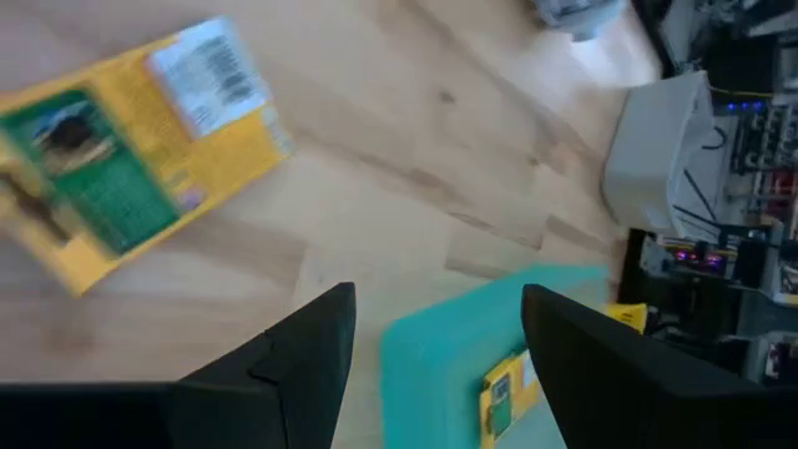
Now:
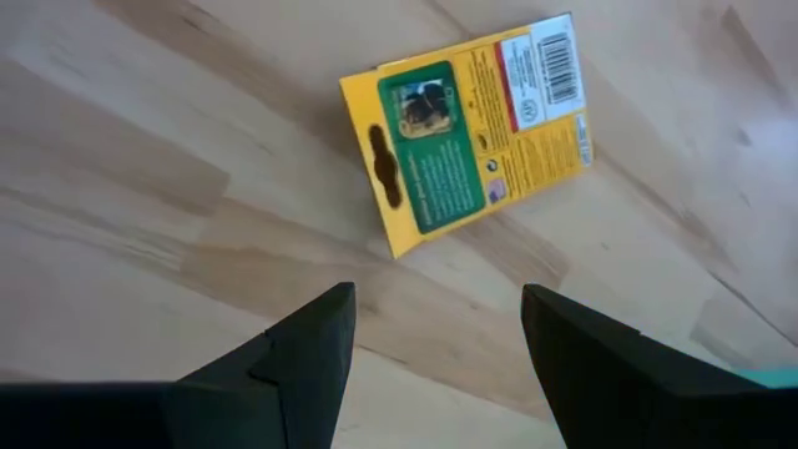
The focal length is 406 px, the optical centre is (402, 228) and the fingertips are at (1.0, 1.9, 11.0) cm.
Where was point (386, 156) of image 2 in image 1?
[30, 197]
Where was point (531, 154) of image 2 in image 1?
[222, 155]
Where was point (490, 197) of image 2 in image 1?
[188, 205]
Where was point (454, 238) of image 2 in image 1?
[163, 250]
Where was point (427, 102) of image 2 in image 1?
[69, 133]
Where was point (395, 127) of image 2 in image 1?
[39, 165]
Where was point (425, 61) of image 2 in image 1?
[50, 92]
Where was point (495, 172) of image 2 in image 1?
[185, 181]
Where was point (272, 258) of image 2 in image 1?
out of view
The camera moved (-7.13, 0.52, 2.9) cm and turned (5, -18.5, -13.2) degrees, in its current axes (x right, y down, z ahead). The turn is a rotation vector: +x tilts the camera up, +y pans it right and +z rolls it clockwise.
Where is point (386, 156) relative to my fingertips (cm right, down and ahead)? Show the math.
Match in image 1: (30, 197)
Lens distortion: small
With the camera's turn undone = (30, 197) rotated by (-5, 18.5, 13.2) degrees = (232, 181)
Disparity in x = 232 - 386 = -154 px
Pixels from centre = 232 - 402 = -170 px
Depth = (focal length * move right - pixels from centre * move ahead) / disparity = (406 * (-7.13) - (-170) * 2.9) / (-154) = (-2894.78 - (-493)) / (-154) = -2401.78 / (-154) = 15.6 cm
Right of the camera = (x - centre x) * depth / focal length = (386 - 402) * 15.6 / 406 = -0.6 cm
Down from the camera = (y - centre y) * depth / focal length = (156 - 228) * 15.6 / 406 = -2.8 cm
Offset = (right, down, depth) - fingertips = (-0.6, -2.8, 15.6) - (1.0, 1.9, 11.0) = (-1.6, -4.7, 4.6) cm
Between the fingers? no
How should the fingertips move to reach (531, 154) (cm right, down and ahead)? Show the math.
Match in image 1: (222, 155)
Lens distortion: small
With the camera's turn undone = (222, 155) rotated by (-5, 18.5, 13.2) degrees = (379, 174)
Disparity in x = 379 - 531 = -152 px
Pixels from centre = 379 - 402 = -23 px
Depth = (focal length * move right - pixels from centre * move ahead) / disparity = (406 * (-7.13) - (-23) * 2.9) / (-152) = (-2894.78 - (-66.7)) / (-152) = -2828.08 / (-152) = 18.6 cm
Right of the camera = (x - centre x) * depth / focal length = (531 - 402) * 18.6 / 406 = 5.9 cm
Down from the camera = (y - centre y) * depth / focal length = (154 - 228) * 18.6 / 406 = -3.4 cm
Offset = (right, down, depth) - fingertips = (5.9, -3.4, 18.6) - (1.0, 1.9, 11.0) = (4.9, -5.3, 7.6) cm
Between the fingers? no
